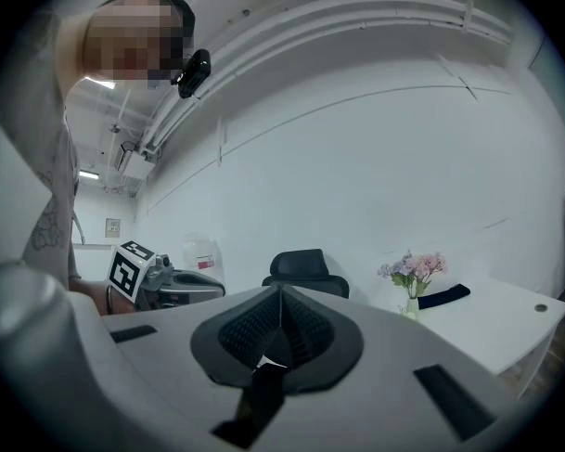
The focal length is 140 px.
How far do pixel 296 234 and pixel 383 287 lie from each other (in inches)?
24.05

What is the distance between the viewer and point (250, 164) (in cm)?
109.7

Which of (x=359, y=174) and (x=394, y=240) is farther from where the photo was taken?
(x=359, y=174)

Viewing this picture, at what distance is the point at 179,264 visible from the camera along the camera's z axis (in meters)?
1.589

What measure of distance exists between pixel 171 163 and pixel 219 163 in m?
1.480

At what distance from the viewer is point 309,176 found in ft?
2.877

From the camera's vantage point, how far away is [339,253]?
2.562 ft

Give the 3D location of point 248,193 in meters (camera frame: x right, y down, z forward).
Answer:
(-0.278, -0.262, 1.094)

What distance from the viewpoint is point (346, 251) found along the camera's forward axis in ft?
2.503

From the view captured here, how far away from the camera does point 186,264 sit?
103.1 centimetres

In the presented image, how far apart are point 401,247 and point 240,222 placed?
43.67 inches

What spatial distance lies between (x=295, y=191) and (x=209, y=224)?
925 millimetres

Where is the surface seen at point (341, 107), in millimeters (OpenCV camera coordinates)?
(434, -859, 778)

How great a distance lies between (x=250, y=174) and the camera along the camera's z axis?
3.586 feet

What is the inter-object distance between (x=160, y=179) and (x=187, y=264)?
2.212 metres

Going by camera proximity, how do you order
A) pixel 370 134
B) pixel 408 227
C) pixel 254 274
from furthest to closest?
1. pixel 254 274
2. pixel 370 134
3. pixel 408 227

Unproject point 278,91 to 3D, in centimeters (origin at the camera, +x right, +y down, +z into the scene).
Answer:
(-3.6, -130.4, 102.9)

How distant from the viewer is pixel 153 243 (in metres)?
2.129

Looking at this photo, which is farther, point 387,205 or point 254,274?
point 254,274

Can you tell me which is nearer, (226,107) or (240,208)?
(240,208)

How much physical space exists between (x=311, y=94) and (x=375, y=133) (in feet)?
2.144

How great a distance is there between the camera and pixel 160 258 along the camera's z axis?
20.1 centimetres

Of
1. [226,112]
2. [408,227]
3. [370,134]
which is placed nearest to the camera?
[408,227]
